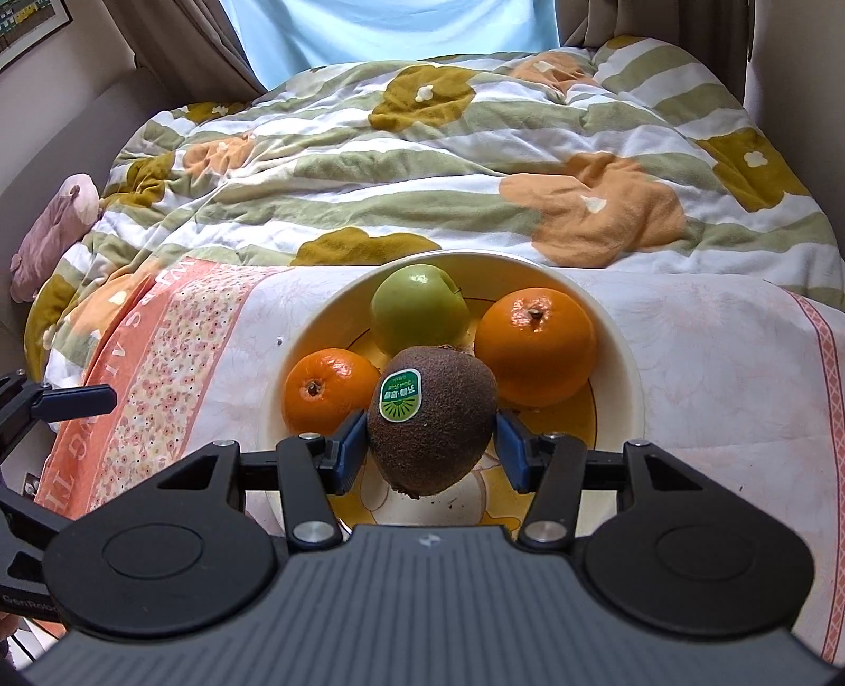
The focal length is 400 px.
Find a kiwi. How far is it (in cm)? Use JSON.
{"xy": [432, 408], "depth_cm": 12.5}
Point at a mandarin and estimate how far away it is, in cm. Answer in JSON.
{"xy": [535, 339], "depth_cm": 17.6}
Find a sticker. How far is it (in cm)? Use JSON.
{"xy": [400, 394], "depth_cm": 13.0}
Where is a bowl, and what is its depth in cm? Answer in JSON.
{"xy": [606, 413], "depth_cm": 18.3}
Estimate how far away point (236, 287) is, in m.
0.333
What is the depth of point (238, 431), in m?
0.245
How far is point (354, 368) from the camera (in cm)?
19.7
